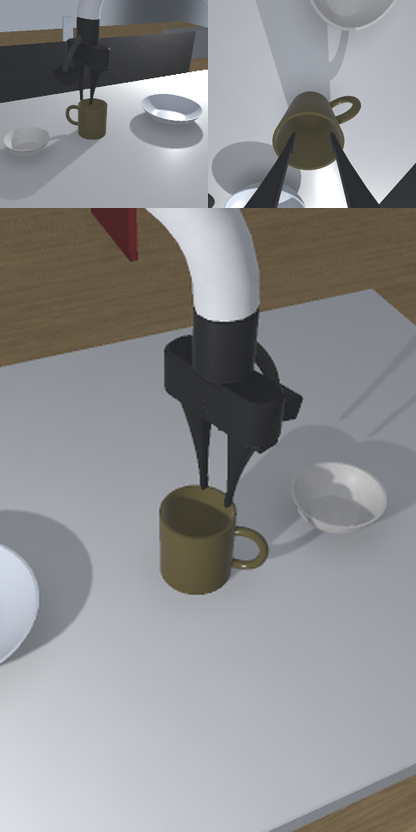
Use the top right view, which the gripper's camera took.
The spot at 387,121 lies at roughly 0.19 m from the camera.
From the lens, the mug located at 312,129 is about 0.19 m away.
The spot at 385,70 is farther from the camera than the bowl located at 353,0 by 0.03 m.
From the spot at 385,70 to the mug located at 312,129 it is 0.16 m.
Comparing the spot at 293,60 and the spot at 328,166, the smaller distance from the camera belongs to the spot at 293,60.
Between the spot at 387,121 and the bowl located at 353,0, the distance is 0.21 m.
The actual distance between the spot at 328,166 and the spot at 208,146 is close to 0.26 m.
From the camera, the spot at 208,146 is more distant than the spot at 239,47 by 0.07 m.
